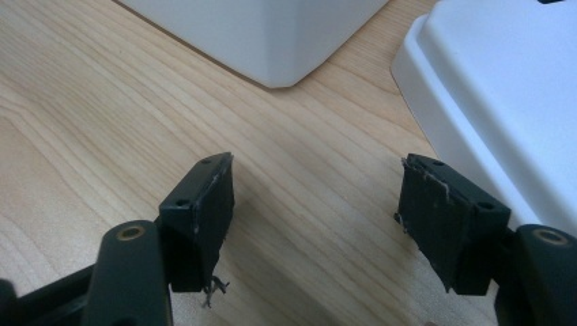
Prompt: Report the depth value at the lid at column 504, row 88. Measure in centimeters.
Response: 9.9 centimeters

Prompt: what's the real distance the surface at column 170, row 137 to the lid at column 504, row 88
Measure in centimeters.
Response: 12.5 centimeters

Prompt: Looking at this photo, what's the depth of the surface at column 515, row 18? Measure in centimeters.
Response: 11.7 centimeters

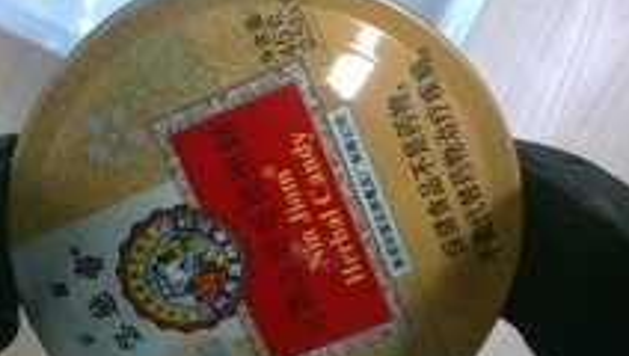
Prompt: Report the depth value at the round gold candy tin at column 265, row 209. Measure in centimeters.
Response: 8.3 centimeters

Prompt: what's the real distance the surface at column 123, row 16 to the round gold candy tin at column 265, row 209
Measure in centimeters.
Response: 3.0 centimeters

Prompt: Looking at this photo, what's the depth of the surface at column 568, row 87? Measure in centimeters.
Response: 28.2 centimeters

